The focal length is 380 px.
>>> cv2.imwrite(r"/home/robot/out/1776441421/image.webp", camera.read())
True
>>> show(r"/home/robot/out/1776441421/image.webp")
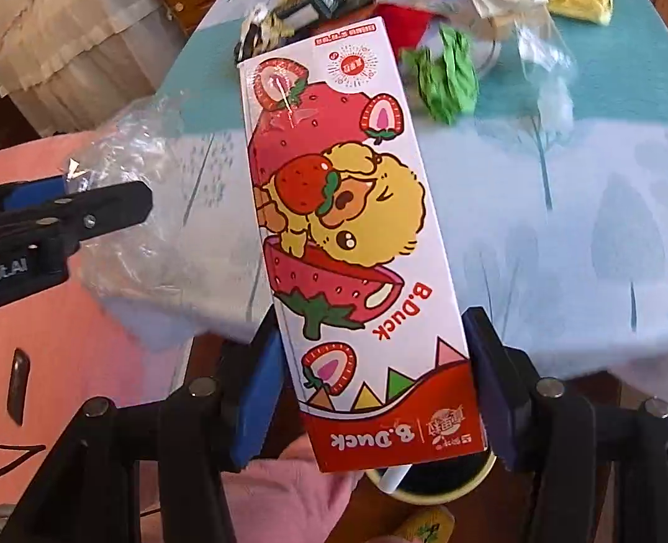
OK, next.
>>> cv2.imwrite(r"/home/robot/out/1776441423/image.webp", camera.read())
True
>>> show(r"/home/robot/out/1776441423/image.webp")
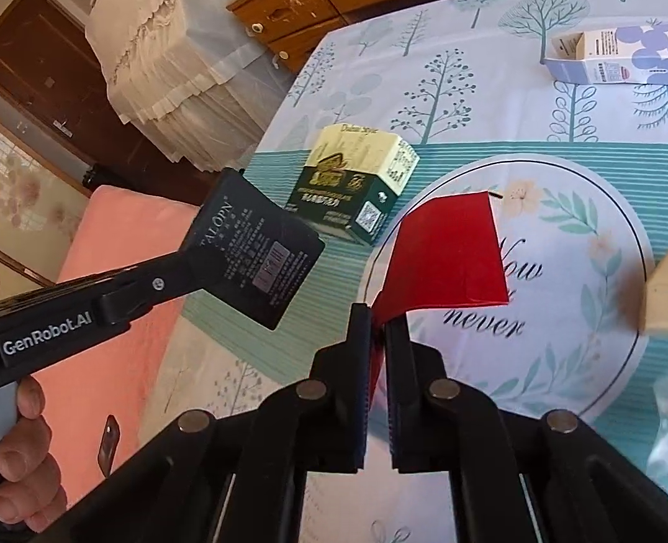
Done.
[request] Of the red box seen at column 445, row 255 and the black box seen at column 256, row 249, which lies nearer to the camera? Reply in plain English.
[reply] Comparing the red box seen at column 445, row 255 with the black box seen at column 256, row 249, the nearer to the camera is the red box.
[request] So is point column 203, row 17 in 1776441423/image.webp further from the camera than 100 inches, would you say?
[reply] No.
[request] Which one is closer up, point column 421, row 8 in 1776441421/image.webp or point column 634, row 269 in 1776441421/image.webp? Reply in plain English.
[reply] Of point column 421, row 8 in 1776441421/image.webp and point column 634, row 269 in 1776441421/image.webp, the lower depth value goes to point column 634, row 269 in 1776441421/image.webp.
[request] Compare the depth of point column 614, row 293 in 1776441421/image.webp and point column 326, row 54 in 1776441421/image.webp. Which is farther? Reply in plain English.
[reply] Between point column 614, row 293 in 1776441421/image.webp and point column 326, row 54 in 1776441421/image.webp, the one lying at greater depth is point column 614, row 293 in 1776441421/image.webp.
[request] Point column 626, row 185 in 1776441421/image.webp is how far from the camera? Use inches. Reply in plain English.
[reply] Seen from the camera, point column 626, row 185 in 1776441421/image.webp lies at a depth of 7.9 inches.
